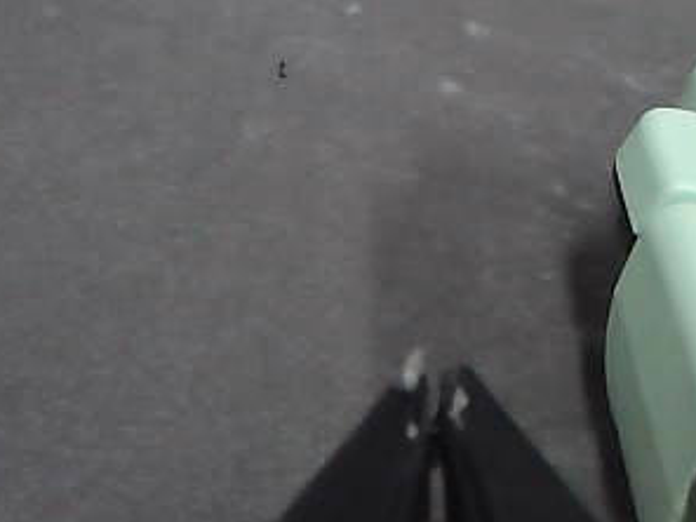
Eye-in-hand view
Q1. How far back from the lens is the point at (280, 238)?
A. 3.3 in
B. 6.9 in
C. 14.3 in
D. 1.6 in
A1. C

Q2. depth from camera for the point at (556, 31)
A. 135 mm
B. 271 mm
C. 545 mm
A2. C

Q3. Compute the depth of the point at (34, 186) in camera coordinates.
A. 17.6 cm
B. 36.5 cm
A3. B

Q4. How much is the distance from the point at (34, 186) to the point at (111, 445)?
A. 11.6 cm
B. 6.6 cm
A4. A

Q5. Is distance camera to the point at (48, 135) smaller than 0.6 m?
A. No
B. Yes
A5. B

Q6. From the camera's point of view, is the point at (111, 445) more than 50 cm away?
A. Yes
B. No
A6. B

